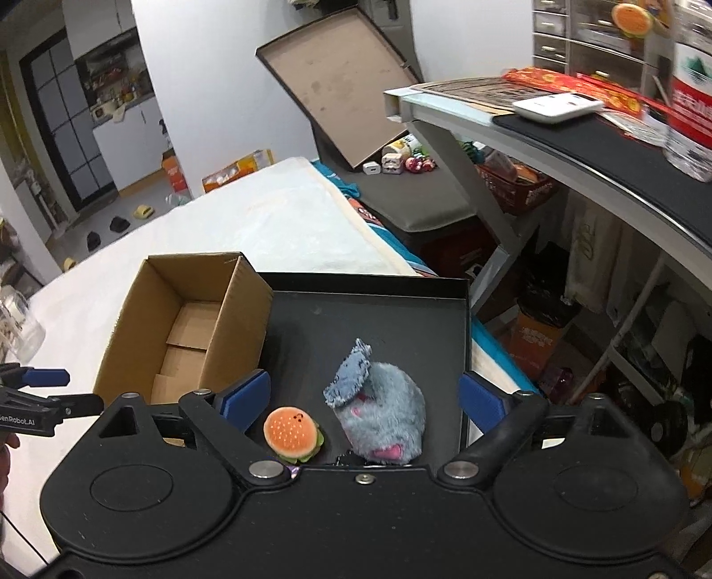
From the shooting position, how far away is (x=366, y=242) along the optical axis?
1.684 ft

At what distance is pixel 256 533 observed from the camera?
0.04 meters

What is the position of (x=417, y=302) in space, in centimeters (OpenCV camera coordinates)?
(6.6, 1.0, 41.4)

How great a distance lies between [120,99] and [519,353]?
3.28 metres

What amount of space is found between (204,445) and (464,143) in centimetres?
51.6

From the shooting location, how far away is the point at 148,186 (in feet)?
7.12

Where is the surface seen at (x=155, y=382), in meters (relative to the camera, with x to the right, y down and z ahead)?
(-0.269, 0.113, 0.351)

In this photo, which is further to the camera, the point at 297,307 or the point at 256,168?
the point at 256,168

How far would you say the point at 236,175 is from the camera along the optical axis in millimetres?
1408

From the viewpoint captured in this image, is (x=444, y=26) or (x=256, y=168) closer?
(x=444, y=26)

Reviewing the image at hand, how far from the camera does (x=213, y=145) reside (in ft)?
4.74

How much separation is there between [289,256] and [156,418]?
1.532 feet

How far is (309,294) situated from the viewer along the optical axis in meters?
0.45

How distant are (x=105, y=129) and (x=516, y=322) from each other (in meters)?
3.00

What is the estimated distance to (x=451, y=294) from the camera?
405 mm

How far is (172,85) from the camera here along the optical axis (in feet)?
3.79

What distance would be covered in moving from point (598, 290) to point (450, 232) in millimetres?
311

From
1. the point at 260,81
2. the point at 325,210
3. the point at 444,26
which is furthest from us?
the point at 260,81

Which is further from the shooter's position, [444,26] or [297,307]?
[444,26]

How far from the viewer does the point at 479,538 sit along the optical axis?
0.04m

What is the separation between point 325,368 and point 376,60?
0.85m

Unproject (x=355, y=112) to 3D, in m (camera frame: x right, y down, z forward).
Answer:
(-0.025, -0.471, 0.767)

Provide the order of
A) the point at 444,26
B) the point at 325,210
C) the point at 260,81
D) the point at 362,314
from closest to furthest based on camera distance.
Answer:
1. the point at 362,314
2. the point at 325,210
3. the point at 444,26
4. the point at 260,81
